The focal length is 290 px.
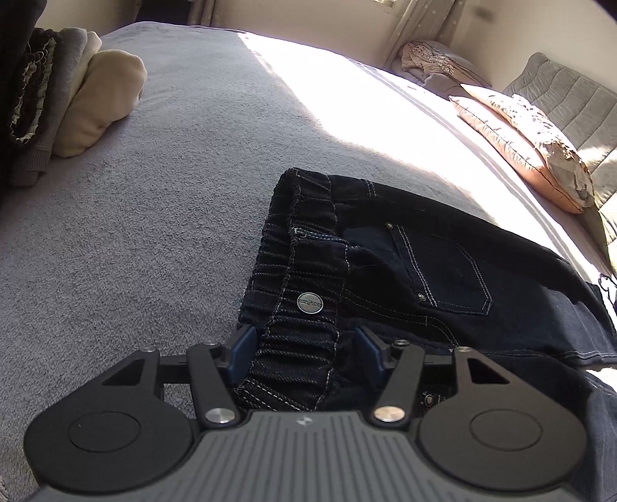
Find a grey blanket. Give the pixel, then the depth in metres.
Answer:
[154,216], 0.207 metres

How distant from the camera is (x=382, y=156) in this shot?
40.0 cm

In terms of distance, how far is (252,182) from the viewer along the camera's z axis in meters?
0.268

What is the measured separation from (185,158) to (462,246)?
319 mm

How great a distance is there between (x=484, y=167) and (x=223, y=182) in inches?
25.79

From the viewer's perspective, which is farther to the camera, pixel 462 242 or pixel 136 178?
pixel 462 242

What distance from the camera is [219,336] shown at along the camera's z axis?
163 millimetres

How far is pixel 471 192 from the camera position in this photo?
0.444 metres

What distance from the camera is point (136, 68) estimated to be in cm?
24.0

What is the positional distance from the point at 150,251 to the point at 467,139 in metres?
0.922

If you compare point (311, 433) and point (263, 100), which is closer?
point (311, 433)

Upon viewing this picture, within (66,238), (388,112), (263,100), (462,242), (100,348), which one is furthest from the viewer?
(388,112)

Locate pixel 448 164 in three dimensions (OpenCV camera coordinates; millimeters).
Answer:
(286, -192, 493)

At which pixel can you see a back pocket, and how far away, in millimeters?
[444, 270], 256 millimeters

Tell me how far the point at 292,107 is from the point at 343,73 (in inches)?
20.42

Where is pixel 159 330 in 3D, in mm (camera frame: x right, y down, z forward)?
(-87, 41, 153)

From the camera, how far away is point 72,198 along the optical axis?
192mm

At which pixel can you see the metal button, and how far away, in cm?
(309, 302), 17.4 cm

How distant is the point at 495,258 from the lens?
30.5 centimetres

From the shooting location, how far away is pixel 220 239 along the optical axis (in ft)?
0.694
